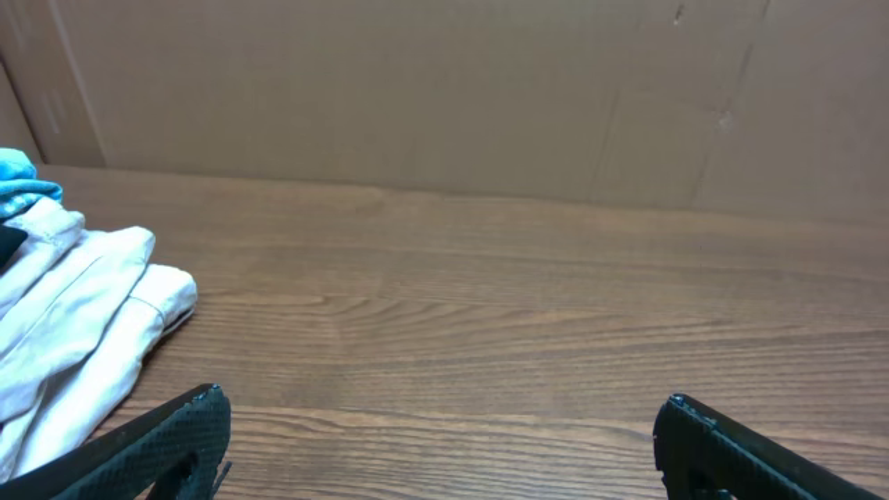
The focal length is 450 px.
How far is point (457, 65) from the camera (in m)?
0.539
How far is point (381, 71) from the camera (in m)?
0.544
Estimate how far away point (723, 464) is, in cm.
7.4
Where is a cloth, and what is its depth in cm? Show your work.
Location: (88, 389)
Edge pixels: (84, 361), (124, 395)
Size in pixels = sqrt((124 - 84)^2 + (395 - 361)^2) = 52 px
Actual size ≈ 3.2 cm
Distance from the camera = focal length * actual size / size in pixels = 450 * 3.2 / 52 = 27.7 cm
